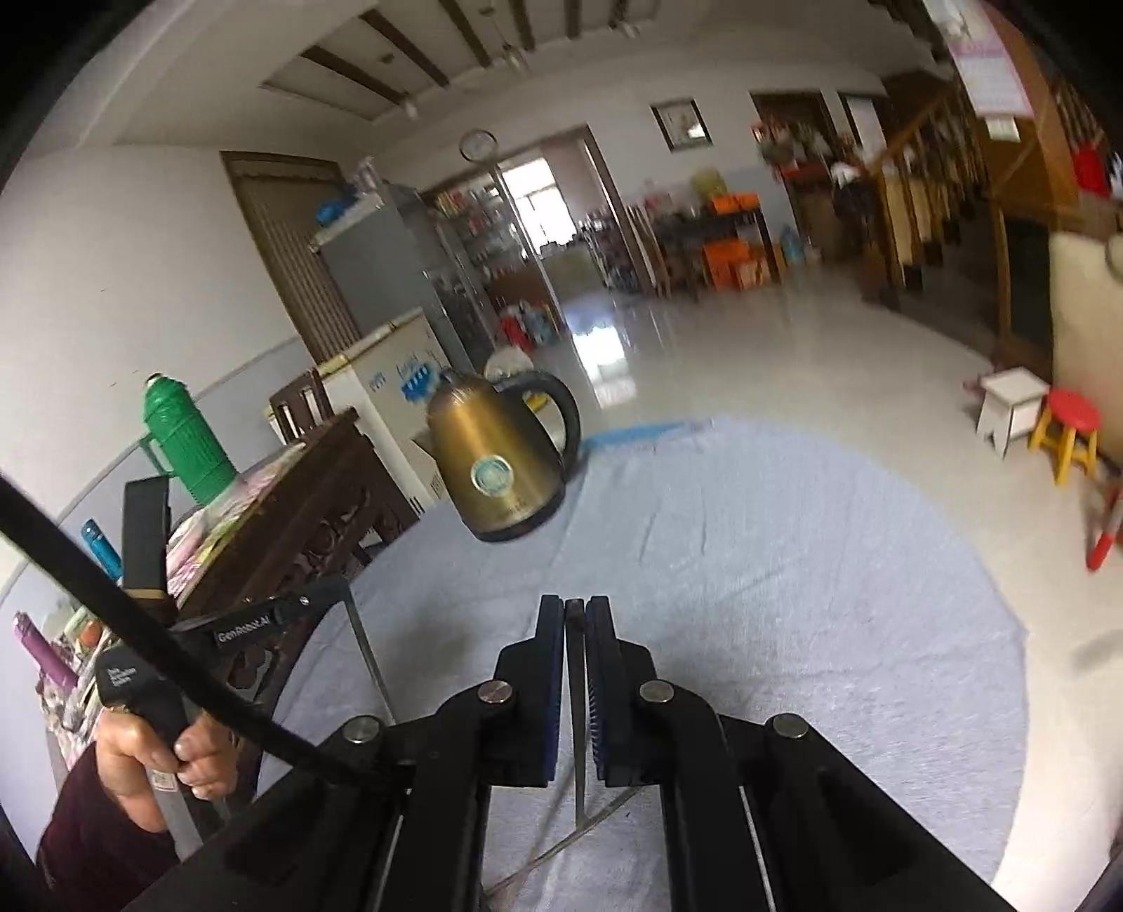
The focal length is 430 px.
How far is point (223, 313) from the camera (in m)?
1.45
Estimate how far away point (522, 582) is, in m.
0.51
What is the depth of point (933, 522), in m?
0.33
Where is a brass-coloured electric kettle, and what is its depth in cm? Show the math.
Pixel: (504, 473)
Edge pixels: (494, 541), (498, 382)
Span in the image = √((498 - 494)² + (541 - 382)²) = 159 px
Real span ≈ 21.2 cm
Distance from the camera = focal length × real span / span in the image = 430 × 21.2 / 159 = 57.3 cm
